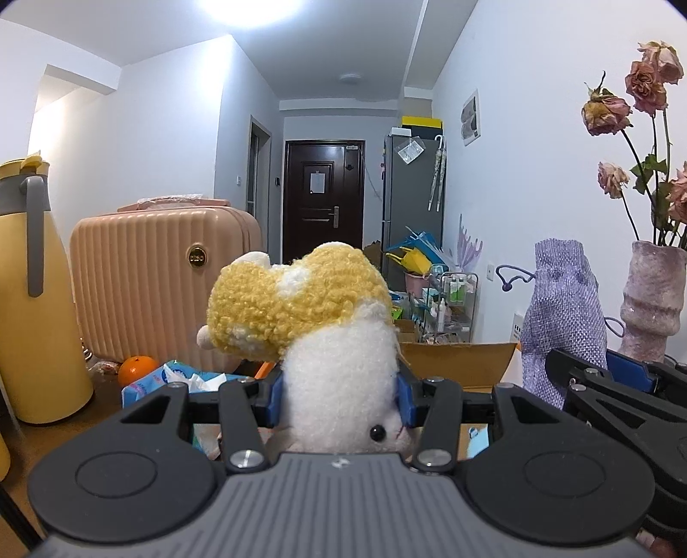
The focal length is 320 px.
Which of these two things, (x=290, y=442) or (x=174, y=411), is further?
(x=290, y=442)

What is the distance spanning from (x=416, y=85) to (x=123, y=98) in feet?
10.507

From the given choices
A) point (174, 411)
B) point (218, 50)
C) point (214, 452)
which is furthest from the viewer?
point (218, 50)

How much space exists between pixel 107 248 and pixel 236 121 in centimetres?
290.7

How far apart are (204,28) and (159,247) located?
2.912 metres

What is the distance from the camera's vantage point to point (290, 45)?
8.190 feet

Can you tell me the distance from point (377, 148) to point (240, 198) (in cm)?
223.4

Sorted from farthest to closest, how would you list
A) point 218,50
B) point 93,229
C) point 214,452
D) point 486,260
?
point 218,50 > point 486,260 > point 93,229 > point 214,452

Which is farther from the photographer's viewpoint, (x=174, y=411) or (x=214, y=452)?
(x=214, y=452)

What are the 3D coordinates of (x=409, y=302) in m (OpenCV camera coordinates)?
(0.573, 0.137, 2.698)

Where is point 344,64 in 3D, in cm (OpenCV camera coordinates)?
(2.3, -244.3, 293.4)

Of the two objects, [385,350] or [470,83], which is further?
[470,83]

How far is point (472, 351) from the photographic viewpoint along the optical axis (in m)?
0.406

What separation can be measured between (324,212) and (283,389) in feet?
15.116

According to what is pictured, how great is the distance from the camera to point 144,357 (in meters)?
0.355

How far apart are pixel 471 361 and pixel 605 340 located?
0.280 metres

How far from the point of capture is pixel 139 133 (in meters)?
2.352

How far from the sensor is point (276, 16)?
1941 millimetres

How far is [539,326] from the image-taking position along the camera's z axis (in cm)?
16.7

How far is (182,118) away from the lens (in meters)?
2.317

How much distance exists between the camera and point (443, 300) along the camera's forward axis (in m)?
1.932

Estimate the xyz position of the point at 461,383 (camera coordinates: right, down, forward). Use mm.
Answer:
(167, 135, 415)

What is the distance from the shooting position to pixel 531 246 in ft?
4.032
